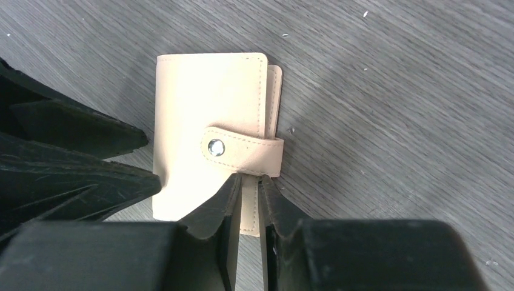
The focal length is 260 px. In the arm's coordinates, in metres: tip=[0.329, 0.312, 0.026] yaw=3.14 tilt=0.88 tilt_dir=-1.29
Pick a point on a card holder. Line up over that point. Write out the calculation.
Card holder: at (206, 103)
Where the gripper would land: (249, 179)
Error right in the picture ≈ -0.027 m
Error up in the picture ≈ 0.045 m
Picture right, in the arm's axes = (cos(yaw), sin(yaw)) = (cos(3.14), sin(3.14)) = (-1.000, 0.002)
Picture up, in the arm's axes = (-sin(yaw), cos(yaw)) = (-0.002, -1.000)
Move = error right × picture right + error up × picture up = -0.027 × (-1.000, 0.002) + 0.045 × (-0.002, -1.000) = (0.027, -0.045) m
Target = tip + move = (0.329, 0.312) + (0.027, -0.045) = (0.356, 0.267) m
Length of the move = √(0.027² + (-0.045)²) = 0.052 m
Lined up to begin with (within 0.02 m)? 0.052 ≥ 0.02, so no
